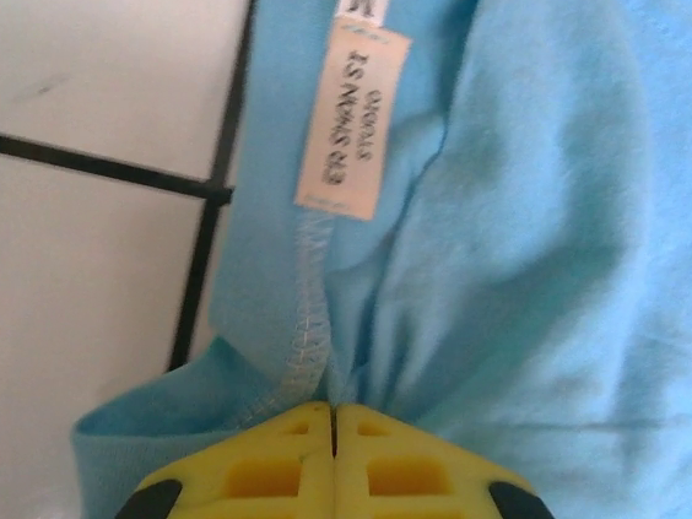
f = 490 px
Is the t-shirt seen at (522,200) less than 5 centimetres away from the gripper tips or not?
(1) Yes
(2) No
(2)
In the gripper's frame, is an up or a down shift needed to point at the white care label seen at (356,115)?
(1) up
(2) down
(1)
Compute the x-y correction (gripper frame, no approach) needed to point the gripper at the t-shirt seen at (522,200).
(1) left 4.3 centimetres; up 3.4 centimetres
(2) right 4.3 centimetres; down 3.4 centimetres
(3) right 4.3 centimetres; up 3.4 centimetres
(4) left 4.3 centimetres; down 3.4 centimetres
(3)
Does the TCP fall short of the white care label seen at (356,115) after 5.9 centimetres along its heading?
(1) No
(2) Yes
(1)
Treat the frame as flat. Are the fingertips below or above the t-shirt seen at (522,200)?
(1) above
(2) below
(2)
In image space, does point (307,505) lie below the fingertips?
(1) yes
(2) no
(1)
